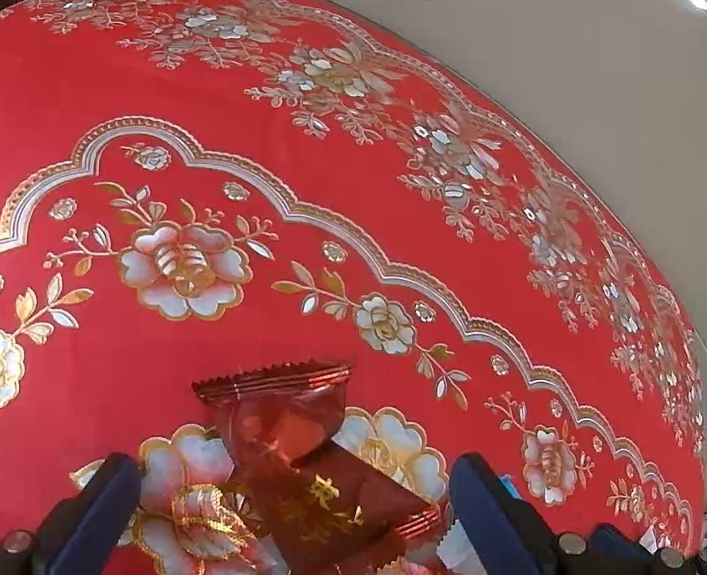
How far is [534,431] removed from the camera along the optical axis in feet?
0.604

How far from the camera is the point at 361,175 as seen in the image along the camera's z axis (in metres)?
0.215

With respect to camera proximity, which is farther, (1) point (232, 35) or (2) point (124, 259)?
(1) point (232, 35)

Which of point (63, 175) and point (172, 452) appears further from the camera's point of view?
point (63, 175)

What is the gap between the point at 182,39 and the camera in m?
0.223

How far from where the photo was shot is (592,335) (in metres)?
0.257

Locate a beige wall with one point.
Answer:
(594, 22)

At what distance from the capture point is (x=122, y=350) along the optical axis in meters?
0.116

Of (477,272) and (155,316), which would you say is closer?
(155,316)

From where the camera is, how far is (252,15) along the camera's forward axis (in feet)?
0.923

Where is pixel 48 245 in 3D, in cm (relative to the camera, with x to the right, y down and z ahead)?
(-11.3, -2.0, 12.0)

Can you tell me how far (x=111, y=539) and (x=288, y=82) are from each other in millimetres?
257

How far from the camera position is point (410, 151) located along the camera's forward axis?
0.251 meters

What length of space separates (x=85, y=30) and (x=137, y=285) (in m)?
0.222

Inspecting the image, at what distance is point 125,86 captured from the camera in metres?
0.179

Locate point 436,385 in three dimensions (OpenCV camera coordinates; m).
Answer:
(0.037, 0.041, 0.169)

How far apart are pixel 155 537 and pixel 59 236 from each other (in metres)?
0.115

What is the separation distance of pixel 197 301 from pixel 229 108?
12.3cm
